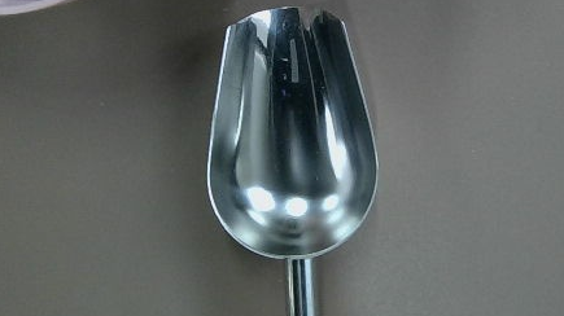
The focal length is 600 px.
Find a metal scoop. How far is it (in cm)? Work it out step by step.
Pixel: (291, 140)
Edges: (215, 212), (362, 221)
Apparent size = √((362 − 215)² + (221 − 212)²) = 147 px
Actual size ≈ 8.2 cm
Depth = focal length × actual size / apparent size = 600 × 8.2 / 147 = 33.5 cm
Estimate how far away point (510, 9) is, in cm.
36.4
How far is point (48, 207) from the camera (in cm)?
38.8
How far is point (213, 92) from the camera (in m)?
0.376
